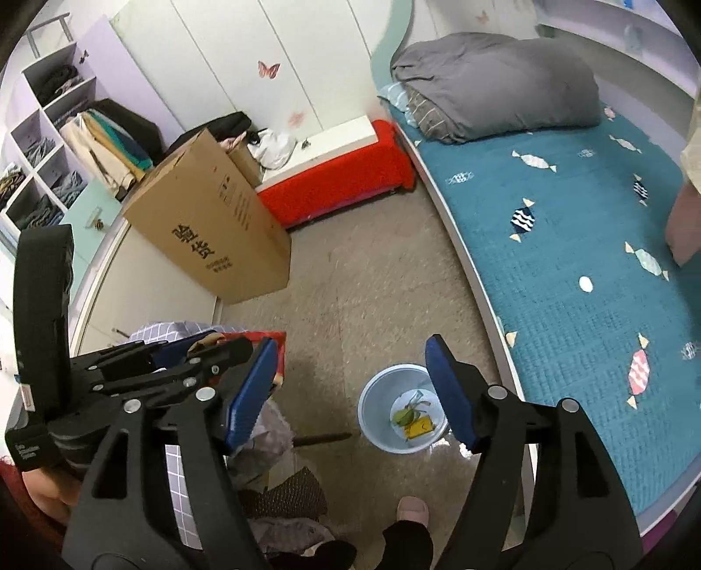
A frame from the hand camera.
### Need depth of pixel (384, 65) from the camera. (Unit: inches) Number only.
43.9

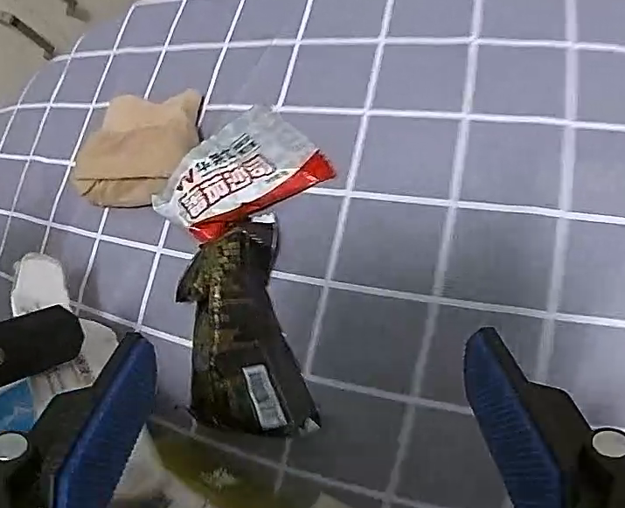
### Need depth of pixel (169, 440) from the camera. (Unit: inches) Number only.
7.6

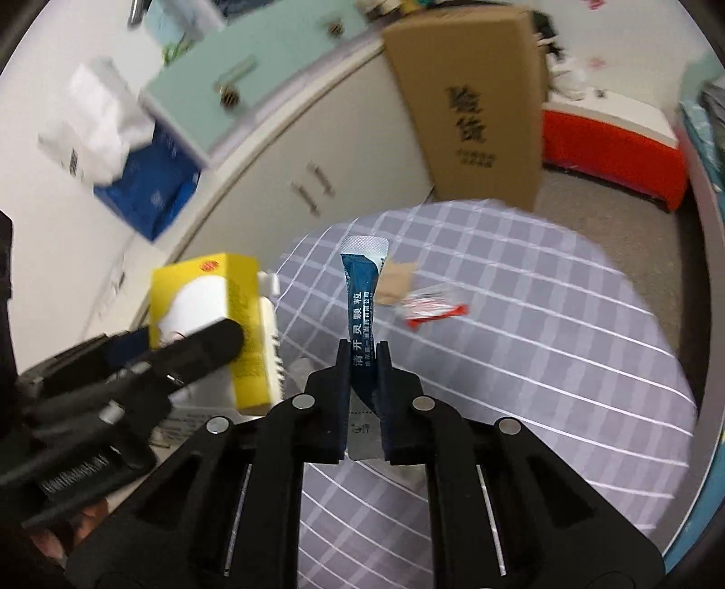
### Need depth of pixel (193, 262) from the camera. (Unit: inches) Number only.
4.6

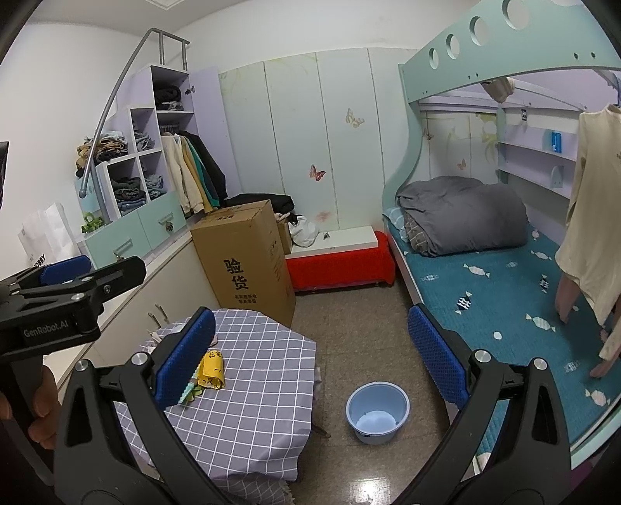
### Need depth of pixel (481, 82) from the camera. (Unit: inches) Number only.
22.6

